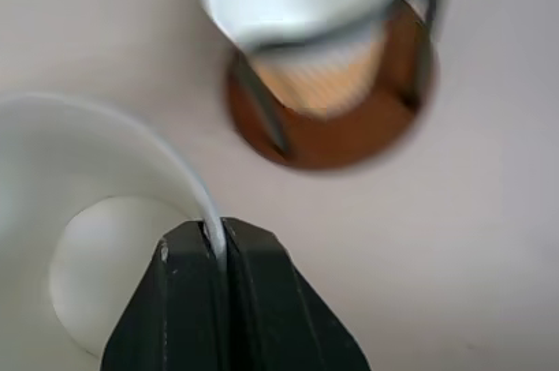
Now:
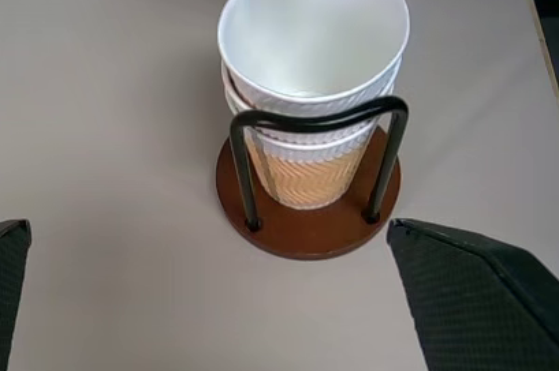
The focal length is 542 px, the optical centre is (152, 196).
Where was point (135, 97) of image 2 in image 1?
[119, 34]
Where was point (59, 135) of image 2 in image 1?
[50, 100]
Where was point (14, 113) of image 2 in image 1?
out of view
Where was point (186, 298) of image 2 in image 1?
hidden
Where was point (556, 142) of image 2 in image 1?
out of view
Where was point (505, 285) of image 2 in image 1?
on the gripper
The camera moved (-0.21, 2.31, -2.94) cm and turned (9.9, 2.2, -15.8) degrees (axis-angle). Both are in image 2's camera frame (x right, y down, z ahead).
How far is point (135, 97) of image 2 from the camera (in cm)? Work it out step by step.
Match in image 1: (119, 34)
Lens distortion: small
Without the rotation = (119, 34) rotated by (-9.9, -2.2, 15.8) degrees = (131, 125)
Shift in y = 125 - 97 = 28 px
Pixels from centre = 125 - 196 = -71 px
Depth = (focal length * move down - pixels from centre * move ahead) / shift = (542 * 2.31 - (-71) * (-2.94)) / 28 = (1252.02 - 208.74) / 28 = 1043.28 / 28 = 37.3 cm
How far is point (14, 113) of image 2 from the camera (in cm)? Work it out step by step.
Match in image 1: out of view, so can't triangulate
Depth by eye ≈ 39.1 cm
